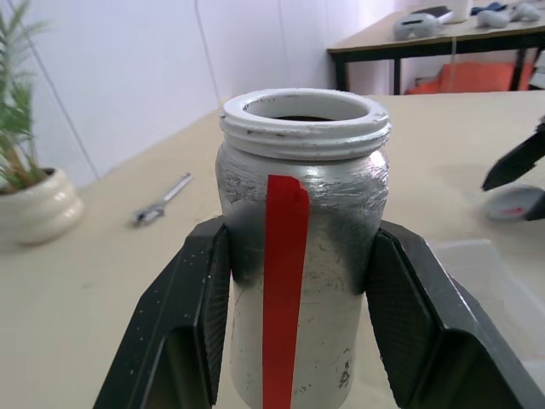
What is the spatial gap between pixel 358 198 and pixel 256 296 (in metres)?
0.035

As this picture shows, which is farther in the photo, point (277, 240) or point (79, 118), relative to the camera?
point (79, 118)

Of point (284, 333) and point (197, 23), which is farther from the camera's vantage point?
point (197, 23)

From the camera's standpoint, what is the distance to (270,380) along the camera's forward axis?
0.304 ft

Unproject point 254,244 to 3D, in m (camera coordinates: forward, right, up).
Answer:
(0.078, -0.004, -0.009)

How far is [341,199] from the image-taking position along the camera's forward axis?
0.070 meters

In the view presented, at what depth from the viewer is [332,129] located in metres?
0.067

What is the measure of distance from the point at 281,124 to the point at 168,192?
44.5 centimetres

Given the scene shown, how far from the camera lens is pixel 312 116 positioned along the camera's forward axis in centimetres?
9.3

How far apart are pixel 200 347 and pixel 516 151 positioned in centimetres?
37.1

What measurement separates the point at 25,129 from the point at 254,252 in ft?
1.612

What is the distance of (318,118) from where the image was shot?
9.3cm

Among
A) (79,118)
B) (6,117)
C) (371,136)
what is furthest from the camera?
(79,118)

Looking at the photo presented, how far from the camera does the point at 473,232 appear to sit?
0.308 meters

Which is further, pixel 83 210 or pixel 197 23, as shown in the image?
pixel 197 23

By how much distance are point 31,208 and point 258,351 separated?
44.3 centimetres

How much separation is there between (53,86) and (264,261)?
0.614m

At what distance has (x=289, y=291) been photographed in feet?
0.261

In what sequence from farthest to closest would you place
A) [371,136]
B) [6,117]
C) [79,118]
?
[79,118] > [6,117] > [371,136]

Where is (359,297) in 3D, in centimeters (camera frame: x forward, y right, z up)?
(9.1, 2.4, -2.5)

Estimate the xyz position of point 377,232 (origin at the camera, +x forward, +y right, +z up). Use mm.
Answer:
(85, 26, -7)

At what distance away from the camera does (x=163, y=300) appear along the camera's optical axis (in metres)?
0.064

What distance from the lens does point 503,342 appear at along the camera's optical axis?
59mm
